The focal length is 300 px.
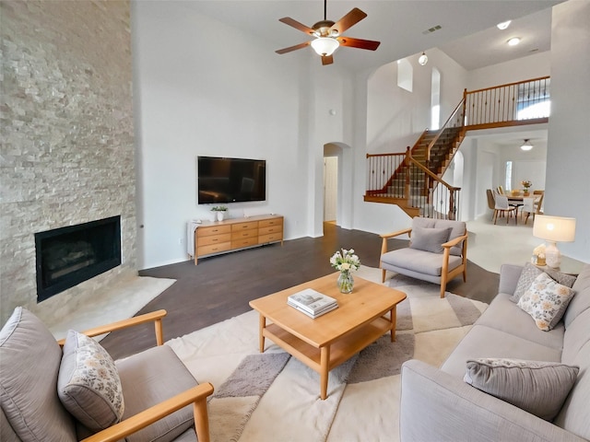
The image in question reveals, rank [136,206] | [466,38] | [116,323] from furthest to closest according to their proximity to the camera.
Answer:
[466,38] > [136,206] > [116,323]

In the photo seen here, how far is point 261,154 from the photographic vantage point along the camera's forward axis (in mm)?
6152

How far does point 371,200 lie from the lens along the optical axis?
7574 mm

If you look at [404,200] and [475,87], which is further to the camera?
[475,87]

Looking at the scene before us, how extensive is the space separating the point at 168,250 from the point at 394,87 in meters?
7.36

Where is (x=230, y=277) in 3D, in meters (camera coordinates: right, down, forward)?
(-0.92, 0.82, 4.34)

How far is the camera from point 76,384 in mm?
1110

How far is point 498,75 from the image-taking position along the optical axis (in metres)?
10.2

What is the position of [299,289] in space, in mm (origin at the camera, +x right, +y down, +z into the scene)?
(37, 619, 2721)

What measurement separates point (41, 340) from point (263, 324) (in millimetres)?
1435

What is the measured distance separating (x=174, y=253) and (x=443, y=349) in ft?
13.6

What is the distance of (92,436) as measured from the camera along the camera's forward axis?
1.07 meters

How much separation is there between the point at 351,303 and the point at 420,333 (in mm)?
842

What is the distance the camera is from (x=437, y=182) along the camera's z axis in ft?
23.9

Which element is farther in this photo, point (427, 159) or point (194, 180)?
point (427, 159)

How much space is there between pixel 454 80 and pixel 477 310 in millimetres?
9753

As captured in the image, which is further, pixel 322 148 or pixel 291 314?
pixel 322 148

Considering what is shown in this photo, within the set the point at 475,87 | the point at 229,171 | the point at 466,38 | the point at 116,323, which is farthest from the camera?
the point at 475,87

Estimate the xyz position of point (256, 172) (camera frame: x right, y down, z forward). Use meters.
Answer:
(-0.76, -0.97, 6.03)

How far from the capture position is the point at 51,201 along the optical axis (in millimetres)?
3002

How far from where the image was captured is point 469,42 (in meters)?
8.60

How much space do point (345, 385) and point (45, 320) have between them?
2.89m

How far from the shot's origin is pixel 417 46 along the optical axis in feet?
19.5
